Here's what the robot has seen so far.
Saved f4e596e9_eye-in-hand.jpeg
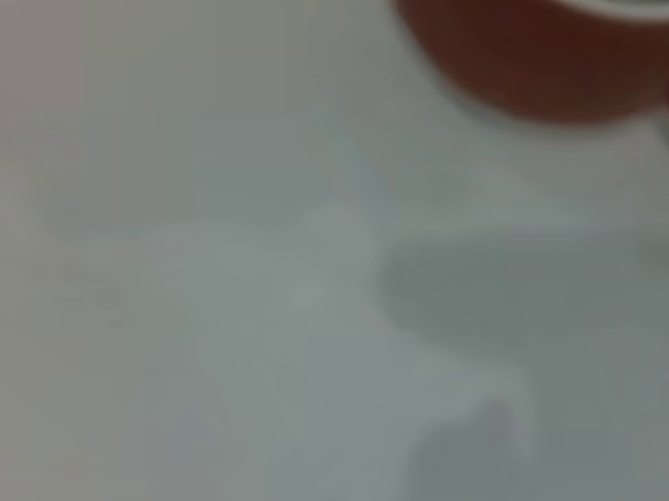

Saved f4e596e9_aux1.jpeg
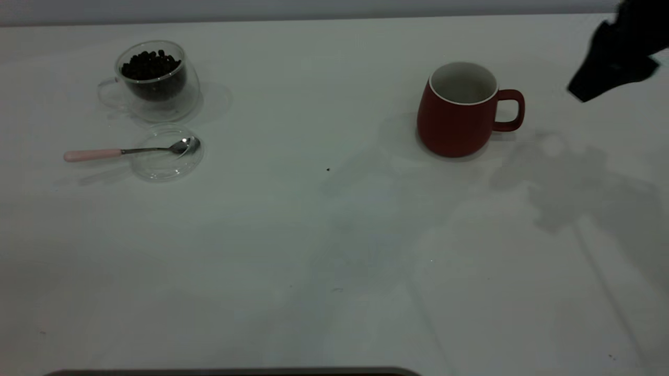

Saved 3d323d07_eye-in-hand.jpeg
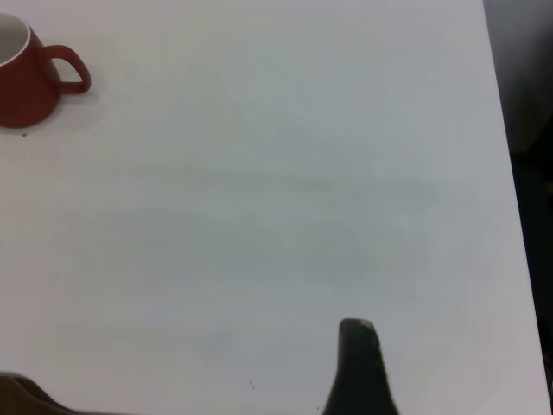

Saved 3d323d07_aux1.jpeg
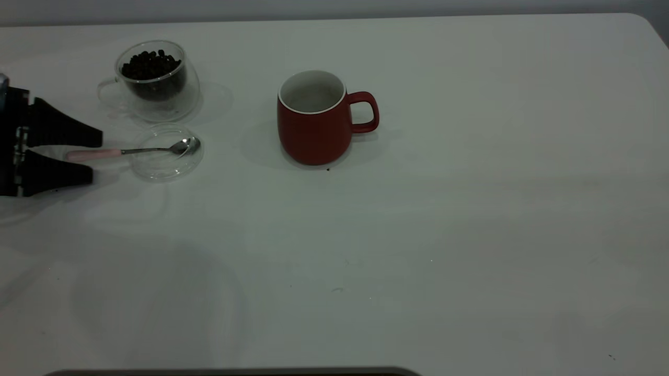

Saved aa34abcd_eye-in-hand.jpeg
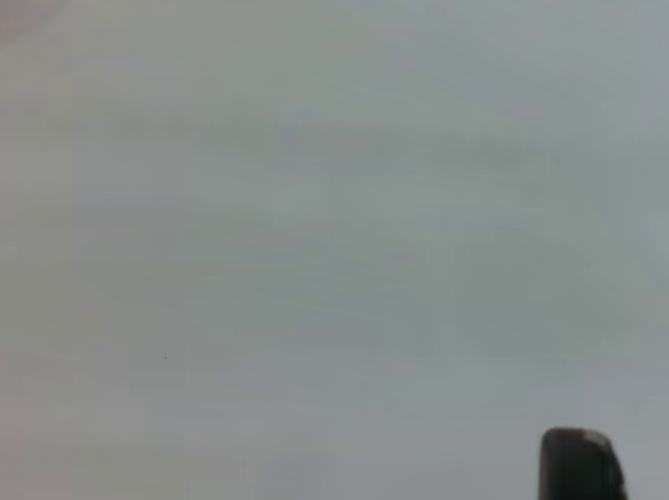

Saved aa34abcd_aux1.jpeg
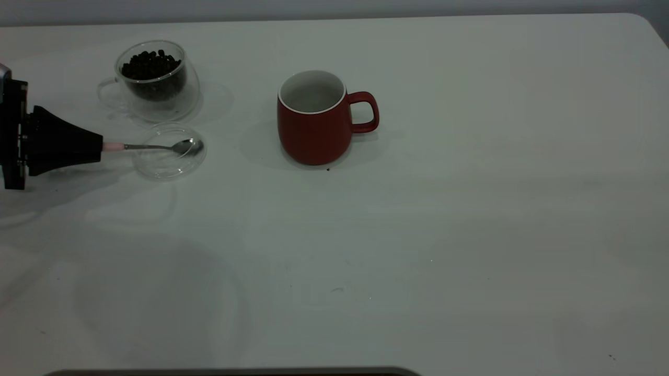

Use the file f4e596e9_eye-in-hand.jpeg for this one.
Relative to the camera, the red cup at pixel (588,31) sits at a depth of 198 mm.
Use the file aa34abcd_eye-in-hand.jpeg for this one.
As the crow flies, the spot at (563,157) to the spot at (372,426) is 168 mm.
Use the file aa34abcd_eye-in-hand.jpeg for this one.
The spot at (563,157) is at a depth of 534 mm.
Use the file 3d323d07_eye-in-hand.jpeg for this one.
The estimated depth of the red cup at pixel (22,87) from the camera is 518 mm.
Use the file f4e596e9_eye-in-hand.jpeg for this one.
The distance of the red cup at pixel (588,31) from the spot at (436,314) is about 97 mm.
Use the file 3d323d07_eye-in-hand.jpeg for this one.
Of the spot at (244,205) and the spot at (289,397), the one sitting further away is the spot at (244,205).
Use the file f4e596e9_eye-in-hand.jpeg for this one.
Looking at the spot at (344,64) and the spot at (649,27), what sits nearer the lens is the spot at (649,27).
